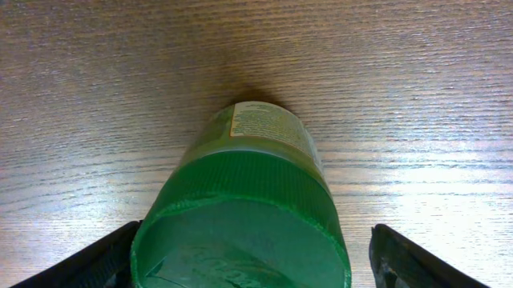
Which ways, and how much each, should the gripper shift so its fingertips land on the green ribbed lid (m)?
Left 0.004 m, then up 0.020 m, then back 0.017 m
